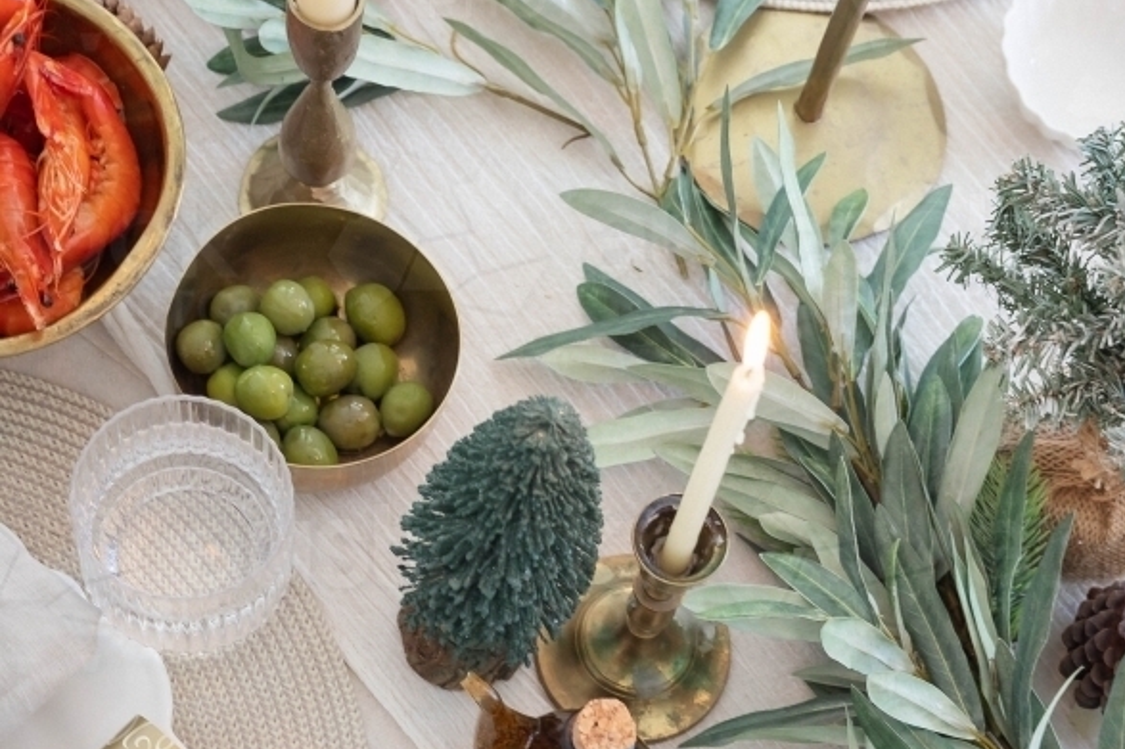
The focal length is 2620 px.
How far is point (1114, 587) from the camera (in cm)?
120.6
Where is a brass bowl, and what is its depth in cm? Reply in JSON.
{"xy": [342, 269], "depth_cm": 120.5}
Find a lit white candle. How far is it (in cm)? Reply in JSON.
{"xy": [717, 449], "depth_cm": 100.7}
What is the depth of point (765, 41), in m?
1.273
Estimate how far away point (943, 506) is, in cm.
116.0
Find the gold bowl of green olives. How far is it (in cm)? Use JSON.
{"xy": [319, 338], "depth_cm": 117.5}
